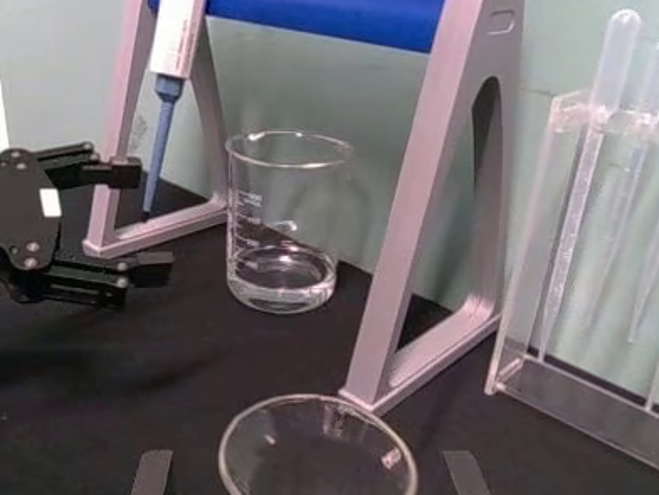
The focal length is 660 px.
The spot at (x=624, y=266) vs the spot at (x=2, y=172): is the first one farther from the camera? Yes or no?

yes

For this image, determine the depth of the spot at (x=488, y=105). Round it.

0.39 m

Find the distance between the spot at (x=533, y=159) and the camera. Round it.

0.45 m

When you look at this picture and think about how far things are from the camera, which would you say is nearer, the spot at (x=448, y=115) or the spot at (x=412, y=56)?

the spot at (x=448, y=115)

